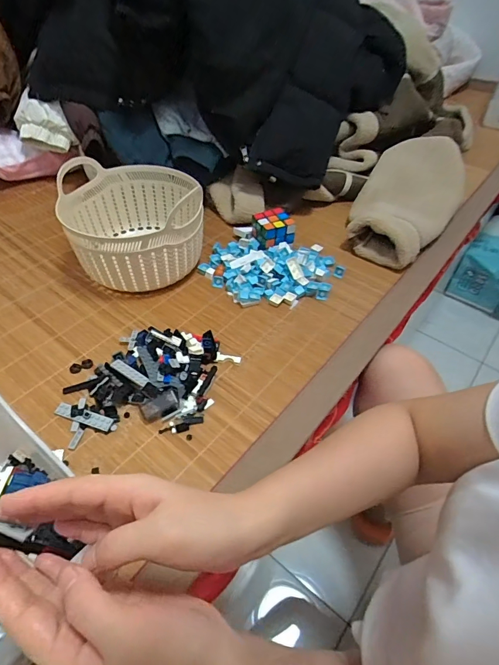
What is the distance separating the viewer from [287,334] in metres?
0.603

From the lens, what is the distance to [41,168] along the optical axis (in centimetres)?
87.7

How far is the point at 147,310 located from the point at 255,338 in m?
0.183

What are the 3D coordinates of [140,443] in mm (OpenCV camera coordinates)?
(-131, 134, 474)

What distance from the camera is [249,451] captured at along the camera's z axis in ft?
1.559

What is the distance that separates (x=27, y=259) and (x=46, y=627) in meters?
0.645

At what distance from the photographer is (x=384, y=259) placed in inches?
28.63

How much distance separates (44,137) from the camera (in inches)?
32.29

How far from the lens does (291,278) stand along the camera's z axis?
0.674 m

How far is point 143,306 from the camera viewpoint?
64.0 centimetres

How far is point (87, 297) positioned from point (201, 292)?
7.31 inches

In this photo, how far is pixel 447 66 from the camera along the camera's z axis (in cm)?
137.3

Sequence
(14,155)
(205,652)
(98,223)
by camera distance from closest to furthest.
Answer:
(205,652) < (98,223) < (14,155)

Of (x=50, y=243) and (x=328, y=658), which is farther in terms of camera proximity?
(x=50, y=243)

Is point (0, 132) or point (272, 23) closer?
point (272, 23)

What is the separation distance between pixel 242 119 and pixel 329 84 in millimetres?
328

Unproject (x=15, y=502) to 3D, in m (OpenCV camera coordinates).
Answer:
(-0.144, 0.105, 0.243)

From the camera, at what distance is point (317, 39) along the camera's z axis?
0.814 meters

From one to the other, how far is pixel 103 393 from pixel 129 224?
15.35 inches

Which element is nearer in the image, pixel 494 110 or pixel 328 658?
pixel 328 658

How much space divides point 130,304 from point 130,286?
3.0 centimetres

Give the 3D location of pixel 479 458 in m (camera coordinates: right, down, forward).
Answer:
(0.182, 0.100, 0.313)

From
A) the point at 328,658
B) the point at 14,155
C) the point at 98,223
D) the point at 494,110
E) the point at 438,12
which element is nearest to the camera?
the point at 328,658
